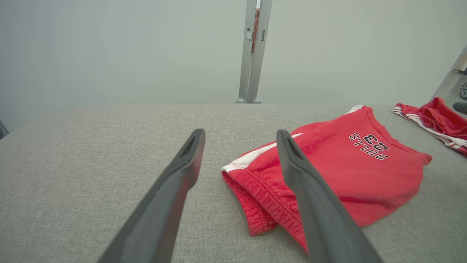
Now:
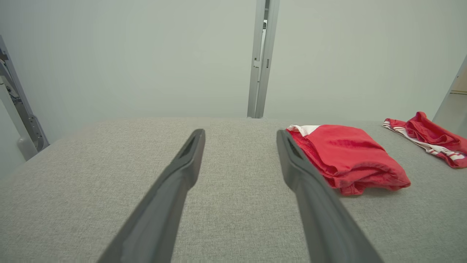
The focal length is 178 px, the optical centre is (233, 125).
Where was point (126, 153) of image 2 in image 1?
[82, 163]
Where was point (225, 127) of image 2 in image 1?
[215, 118]
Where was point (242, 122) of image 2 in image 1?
[236, 110]
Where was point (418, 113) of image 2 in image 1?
[435, 99]
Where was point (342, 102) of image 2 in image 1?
[342, 81]
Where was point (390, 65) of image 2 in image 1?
[397, 40]
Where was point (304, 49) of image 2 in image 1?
[306, 19]
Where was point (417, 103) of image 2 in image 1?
[417, 83]
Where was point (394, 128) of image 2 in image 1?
[407, 115]
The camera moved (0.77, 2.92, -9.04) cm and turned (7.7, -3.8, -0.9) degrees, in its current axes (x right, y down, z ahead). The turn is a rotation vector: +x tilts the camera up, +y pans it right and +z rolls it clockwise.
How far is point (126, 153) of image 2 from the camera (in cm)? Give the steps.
Match in image 1: (82, 163)
Lens distortion: small
With the camera's turn undone = (82, 163) rotated by (-7.7, 3.8, 0.9) degrees = (96, 184)
Shift in y = 184 - 153 = 31 px
Pixels from centre = 184 - 125 = 59 px
Depth = (focal length · move down - pixels from centre · move ahead) / shift = (178 · 2.92 - 59 · (-9.04)) / 31 = (519.76 - (-533.36)) / 31 = 1053.12 / 31 = 34.0 cm
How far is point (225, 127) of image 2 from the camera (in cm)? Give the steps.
Match in image 1: (215, 118)
Lens distortion: small
With the camera's turn undone = (215, 118) rotated by (-7.7, 3.8, 0.9) degrees = (227, 142)
Shift in y = 142 - 127 = 15 px
Pixels from centre = 142 - 125 = 17 px
Depth = (focal length · move down - pixels from centre · move ahead) / shift = (178 · 2.92 - 17 · (-9.04)) / 15 = (519.76 - (-153.68)) / 15 = 673.44 / 15 = 44.9 cm
